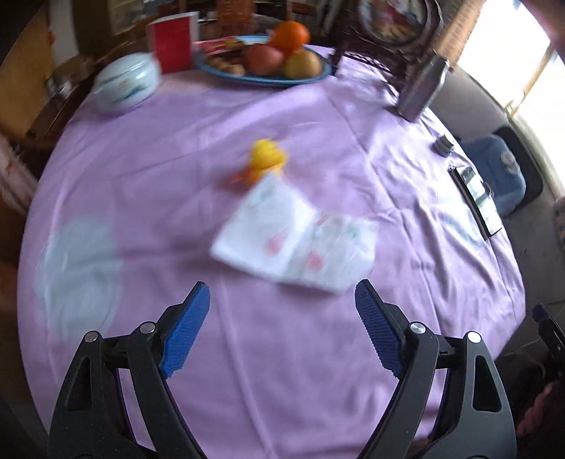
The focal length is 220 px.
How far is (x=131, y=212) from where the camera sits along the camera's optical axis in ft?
0.669

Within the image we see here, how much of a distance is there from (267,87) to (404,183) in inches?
11.61

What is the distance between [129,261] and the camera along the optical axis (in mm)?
181

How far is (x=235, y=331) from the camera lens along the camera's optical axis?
175 mm

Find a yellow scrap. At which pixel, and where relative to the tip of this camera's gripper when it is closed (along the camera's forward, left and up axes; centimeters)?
(267, 159), offset (8.5, 1.6, 10.3)

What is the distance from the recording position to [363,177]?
28.1 centimetres

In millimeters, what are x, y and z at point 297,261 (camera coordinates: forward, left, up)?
(212, -15, -34)

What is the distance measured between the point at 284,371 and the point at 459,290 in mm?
265

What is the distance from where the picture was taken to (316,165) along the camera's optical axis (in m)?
0.276

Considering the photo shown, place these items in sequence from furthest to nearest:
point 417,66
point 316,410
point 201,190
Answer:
point 417,66 > point 201,190 > point 316,410

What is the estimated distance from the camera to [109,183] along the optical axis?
8.38 inches

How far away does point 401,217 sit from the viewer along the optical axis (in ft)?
0.862

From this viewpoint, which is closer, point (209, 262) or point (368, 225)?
point (209, 262)

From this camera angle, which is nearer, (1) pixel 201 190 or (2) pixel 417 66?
(1) pixel 201 190

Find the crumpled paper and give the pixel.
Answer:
(297, 240)

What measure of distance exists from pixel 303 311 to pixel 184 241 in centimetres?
13.4

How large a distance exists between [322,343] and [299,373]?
0.036m

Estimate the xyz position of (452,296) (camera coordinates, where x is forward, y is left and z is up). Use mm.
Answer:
(222, -236, -97)

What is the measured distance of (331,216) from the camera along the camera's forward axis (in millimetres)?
238
